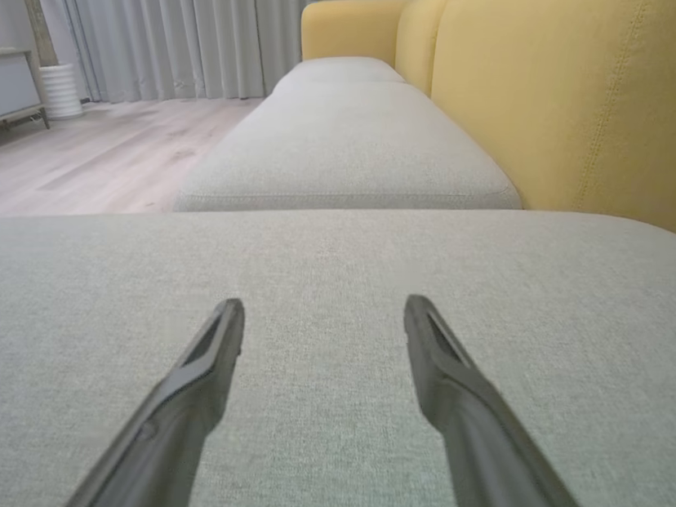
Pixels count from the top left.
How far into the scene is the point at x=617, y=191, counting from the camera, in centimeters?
The depth is 54.0 centimeters.

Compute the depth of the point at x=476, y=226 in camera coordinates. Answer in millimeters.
Looks like 402 millimeters.

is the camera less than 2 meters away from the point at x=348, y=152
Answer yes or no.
Yes.

